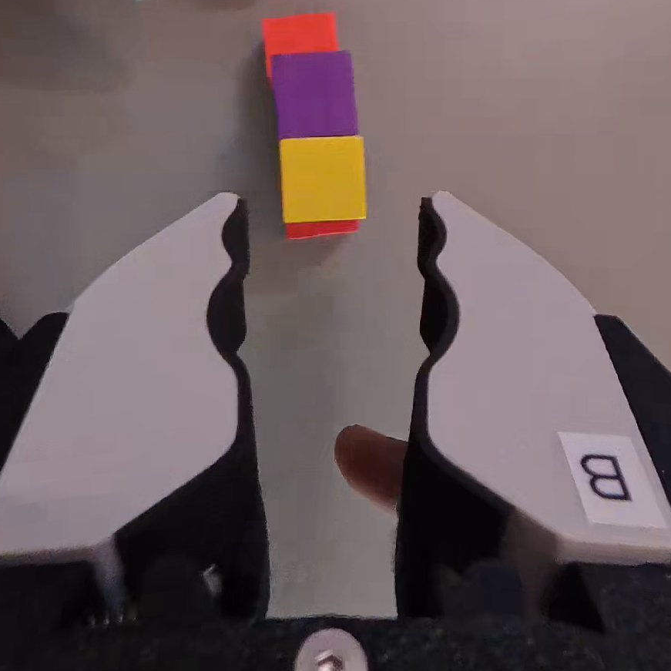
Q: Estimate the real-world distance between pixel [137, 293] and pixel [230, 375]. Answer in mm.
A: Around 24 mm.
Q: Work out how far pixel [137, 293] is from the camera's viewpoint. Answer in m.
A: Around 0.097 m.
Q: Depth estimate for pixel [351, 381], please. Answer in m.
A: Around 0.197 m.
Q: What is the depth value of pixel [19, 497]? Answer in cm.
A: Around 7.1 cm.
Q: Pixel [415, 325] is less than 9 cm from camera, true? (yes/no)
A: No.
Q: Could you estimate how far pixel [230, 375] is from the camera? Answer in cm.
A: Around 8.4 cm.
